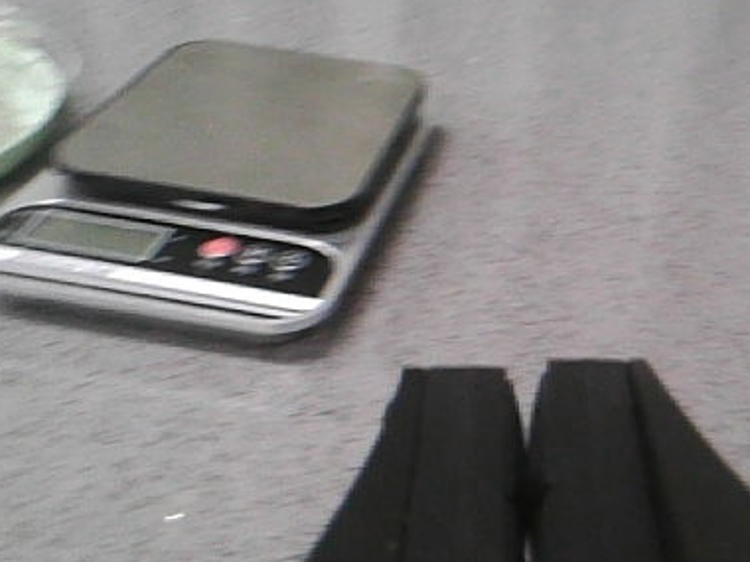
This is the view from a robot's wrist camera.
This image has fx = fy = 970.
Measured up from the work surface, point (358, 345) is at 0 mm.
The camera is 253 mm above the work surface.
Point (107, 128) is 36 mm above the work surface.
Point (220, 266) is 22 mm above the work surface.
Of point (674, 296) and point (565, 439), point (674, 296) is lower.
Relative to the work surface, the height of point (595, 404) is 183 mm.
